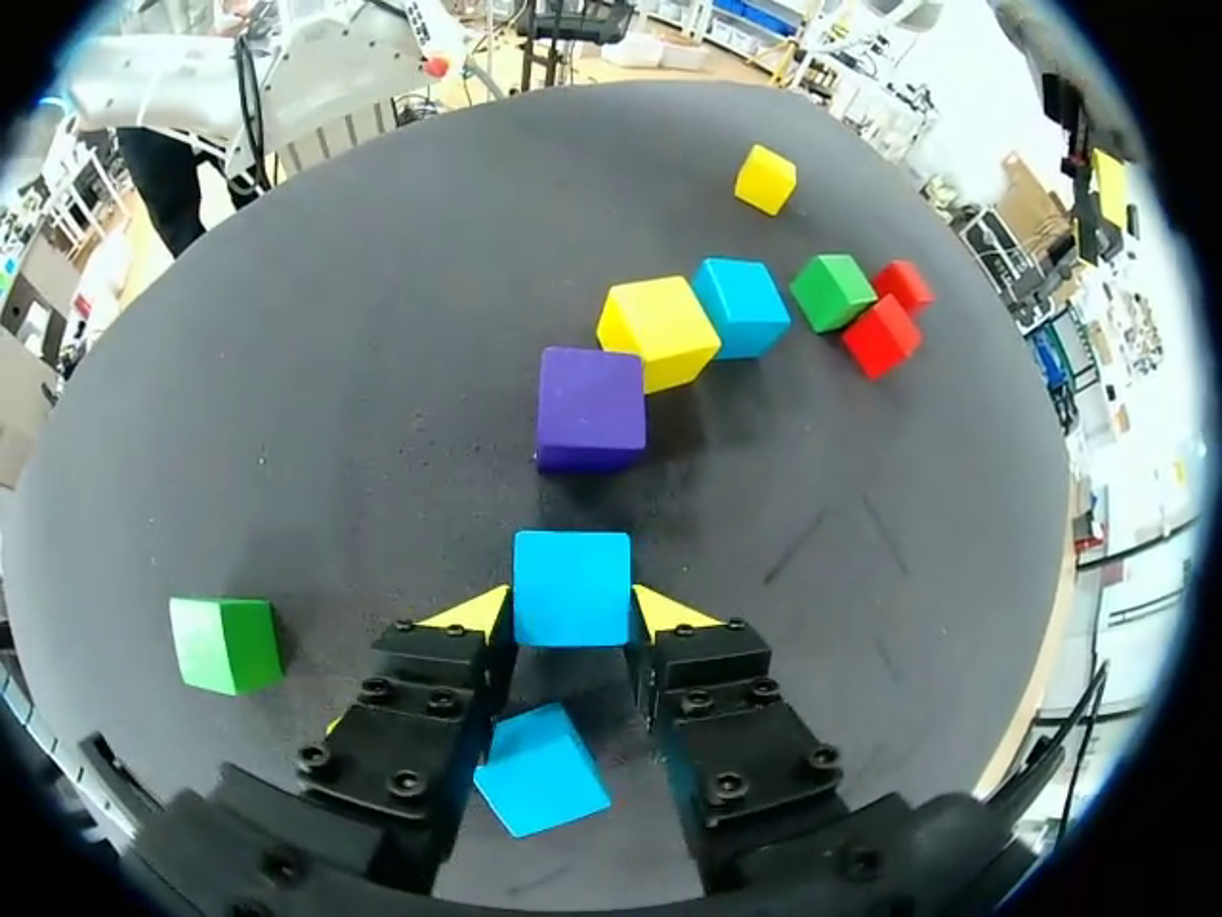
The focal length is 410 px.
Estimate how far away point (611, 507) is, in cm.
13.5
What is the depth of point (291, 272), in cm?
14.4
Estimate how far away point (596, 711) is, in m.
0.113
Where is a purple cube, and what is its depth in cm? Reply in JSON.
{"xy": [589, 405], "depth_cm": 11.1}
